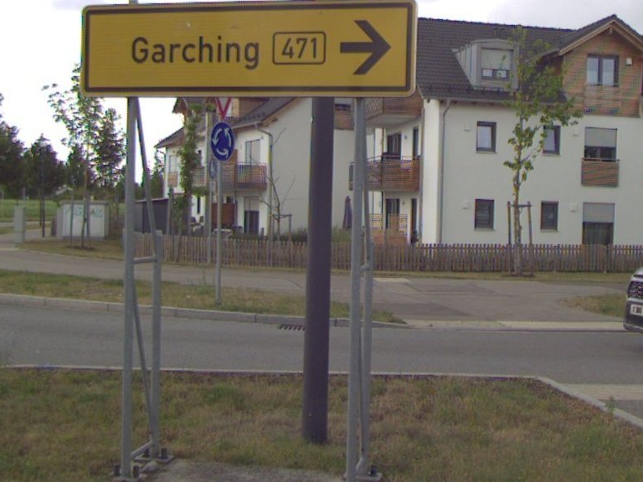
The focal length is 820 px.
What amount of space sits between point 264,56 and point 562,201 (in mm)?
29983

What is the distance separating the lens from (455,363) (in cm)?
822

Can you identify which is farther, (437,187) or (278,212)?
(437,187)

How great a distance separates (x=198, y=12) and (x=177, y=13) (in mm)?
114

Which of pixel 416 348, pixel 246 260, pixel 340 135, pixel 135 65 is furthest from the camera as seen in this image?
pixel 340 135

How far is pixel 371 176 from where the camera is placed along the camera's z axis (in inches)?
1333

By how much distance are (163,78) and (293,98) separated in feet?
2.17

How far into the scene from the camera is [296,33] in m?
4.01

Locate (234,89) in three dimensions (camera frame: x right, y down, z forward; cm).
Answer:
(-43, -72, 411)

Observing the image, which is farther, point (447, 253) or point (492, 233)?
point (492, 233)

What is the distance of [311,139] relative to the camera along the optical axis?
43.2 m

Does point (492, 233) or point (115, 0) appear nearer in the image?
point (115, 0)

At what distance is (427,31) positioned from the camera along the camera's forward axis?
12.7 ft

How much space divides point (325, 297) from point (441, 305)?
2.01 m

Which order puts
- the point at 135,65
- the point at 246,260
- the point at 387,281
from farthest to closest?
the point at 246,260
the point at 387,281
the point at 135,65

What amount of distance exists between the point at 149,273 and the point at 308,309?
7972mm

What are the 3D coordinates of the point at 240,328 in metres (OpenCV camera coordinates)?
(-0.98, 1.03, 10.17)

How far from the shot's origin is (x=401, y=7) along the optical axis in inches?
153

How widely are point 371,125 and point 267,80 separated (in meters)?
37.3

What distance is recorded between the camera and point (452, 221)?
31.5m

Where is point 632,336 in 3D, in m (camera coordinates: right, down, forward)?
(4.03, 1.20, 10.57)

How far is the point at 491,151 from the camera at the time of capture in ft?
104

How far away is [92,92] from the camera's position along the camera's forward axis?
4.35 m
